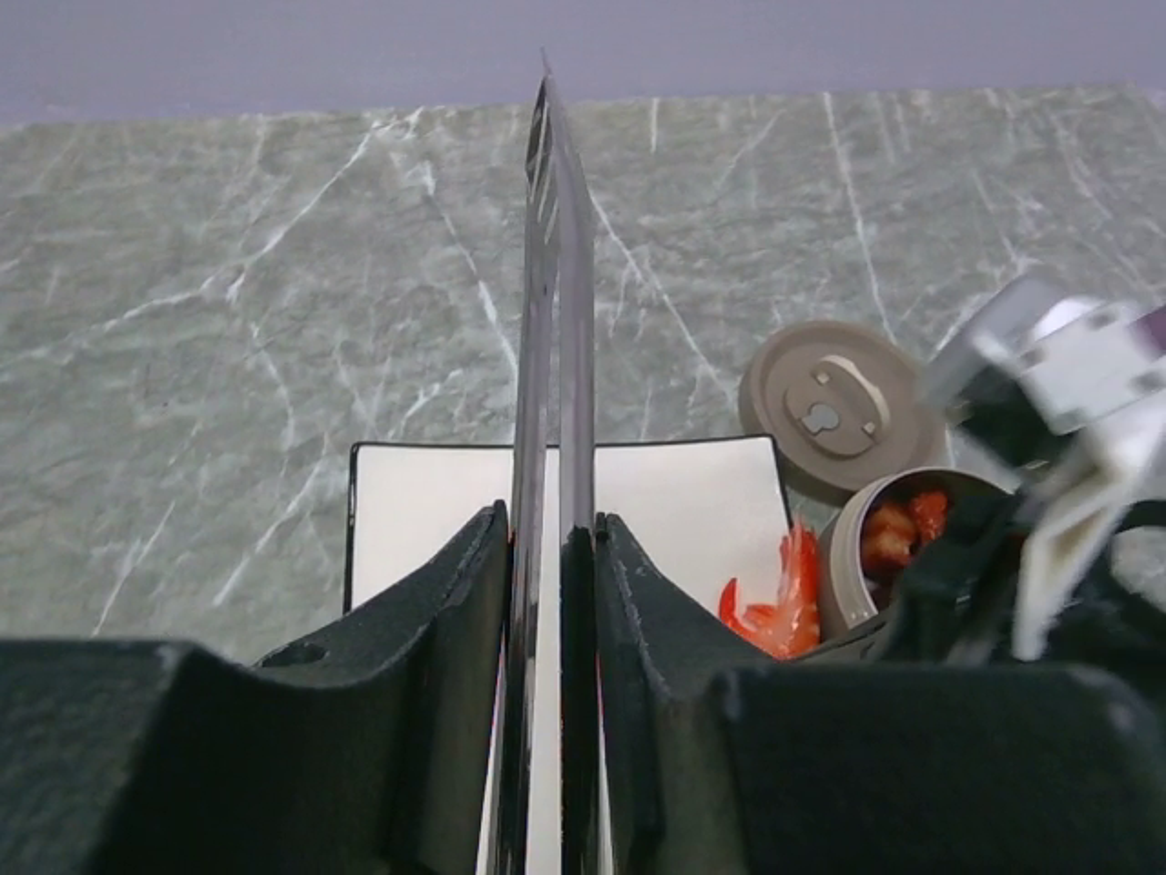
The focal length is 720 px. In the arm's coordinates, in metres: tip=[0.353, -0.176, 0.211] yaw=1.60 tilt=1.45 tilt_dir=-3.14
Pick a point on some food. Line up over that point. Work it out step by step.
Food: at (784, 627)
Where the gripper would land: (497, 718)
Offset right in the picture ~ 0.127 m
Offset up in the picture ~ 0.039 m
Picture right, in the arm's axes = (cos(yaw), sin(yaw)) = (cos(1.60), sin(1.60)) = (-0.029, 1.000)
Picture up, in the arm's axes = (-sin(yaw), cos(yaw)) = (-1.000, -0.029)
Move = offset right * picture right + offset up * picture up = 0.127 * (-0.029, 1.000) + 0.039 * (-1.000, -0.029) = (-0.043, 0.126) m
Goal = tip + move = (0.353, -0.176) + (-0.043, 0.126) = (0.310, -0.050) m
Distance to move = sqrt((-0.043)**2 + 0.126**2) = 0.133 m
Lined up before moving (within 0.02 m)? 0.133 >= 0.02, so no
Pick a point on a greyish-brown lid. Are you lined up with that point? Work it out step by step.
Greyish-brown lid: at (828, 387)
Where the gripper would land: (497, 718)
Offset right in the picture ~ 0.173 m
Offset up in the picture ~ 0.181 m
Picture right, in the arm's axes = (cos(yaw), sin(yaw)) = (cos(1.60), sin(1.60)) = (-0.029, 1.000)
Picture up, in the arm's axes = (-sin(yaw), cos(yaw)) = (-1.000, -0.029)
Move = offset right * picture right + offset up * picture up = 0.173 * (-0.029, 1.000) + 0.181 * (-1.000, -0.029) = (-0.186, 0.168) m
Goal = tip + move = (0.353, -0.176) + (-0.186, 0.168) = (0.167, -0.008) m
Distance to move = sqrt((-0.186)**2 + 0.168**2) = 0.251 m
Lined up (within 0.02 m)? 0.251 >= 0.02, so no
